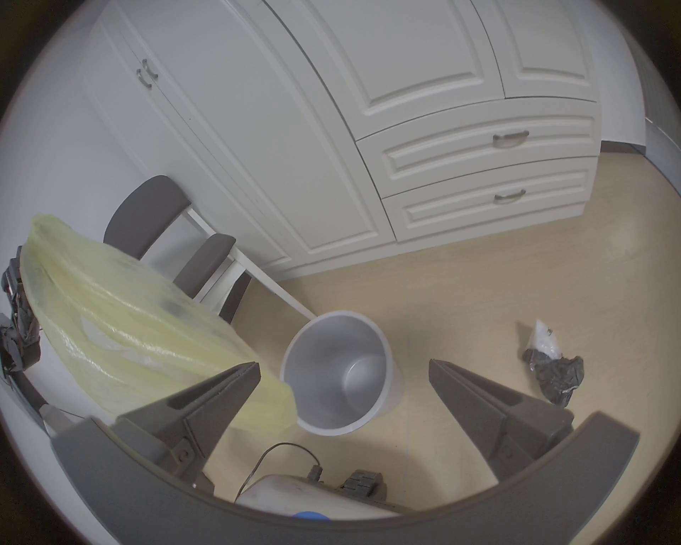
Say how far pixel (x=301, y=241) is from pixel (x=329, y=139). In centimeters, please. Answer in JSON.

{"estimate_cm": 39}

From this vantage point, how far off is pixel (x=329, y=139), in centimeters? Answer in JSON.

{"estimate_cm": 40}

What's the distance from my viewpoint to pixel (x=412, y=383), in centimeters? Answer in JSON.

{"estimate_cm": 41}

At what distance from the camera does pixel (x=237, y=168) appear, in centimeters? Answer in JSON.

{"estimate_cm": 48}

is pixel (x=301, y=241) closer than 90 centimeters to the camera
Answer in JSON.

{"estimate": true}

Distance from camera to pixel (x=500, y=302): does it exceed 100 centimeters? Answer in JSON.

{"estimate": false}

